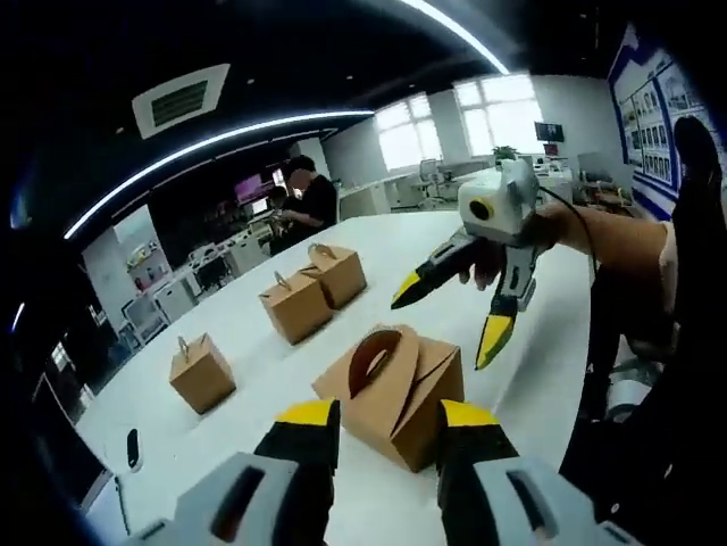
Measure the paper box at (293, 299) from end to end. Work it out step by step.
True span ≈ 12.1 cm
Endpoints: (278, 273), (313, 331)
Span in the image = sqrt((313 - 278)^2 + (331 - 273)^2) = 68 px
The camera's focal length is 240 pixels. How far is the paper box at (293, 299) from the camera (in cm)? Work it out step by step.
Depth = focal length * true span / span in the image = 240 * 12.1 / 68 = 42.7 cm
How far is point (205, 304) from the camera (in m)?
0.797
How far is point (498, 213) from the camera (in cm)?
19.9
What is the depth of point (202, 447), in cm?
22.5
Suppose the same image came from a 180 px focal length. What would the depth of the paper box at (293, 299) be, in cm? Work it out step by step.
Depth = focal length * true span / span in the image = 180 * 12.1 / 68 = 32.0 cm
